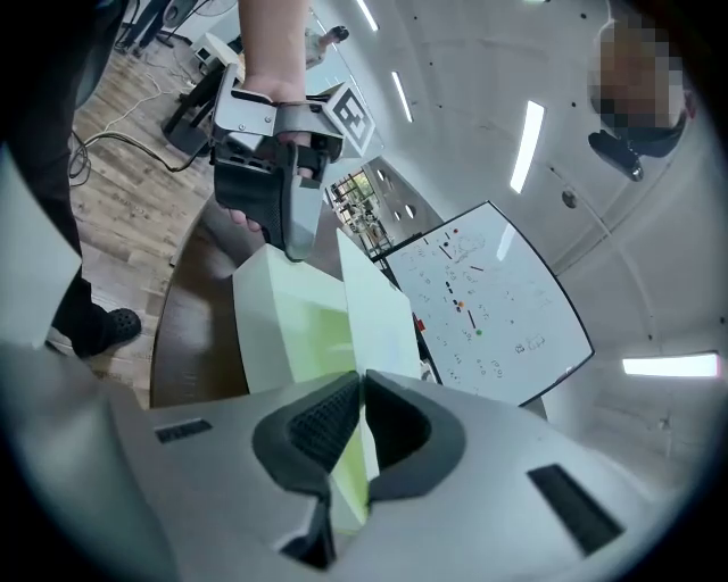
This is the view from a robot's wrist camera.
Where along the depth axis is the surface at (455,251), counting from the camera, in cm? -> 101.6 cm.
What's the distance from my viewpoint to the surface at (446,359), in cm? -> 84.6 cm.
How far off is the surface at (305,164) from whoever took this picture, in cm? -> 13.2 cm.
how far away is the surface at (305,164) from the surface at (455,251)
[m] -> 1.104 m.
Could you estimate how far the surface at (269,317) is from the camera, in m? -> 0.118 m.
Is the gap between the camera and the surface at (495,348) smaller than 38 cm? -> No.
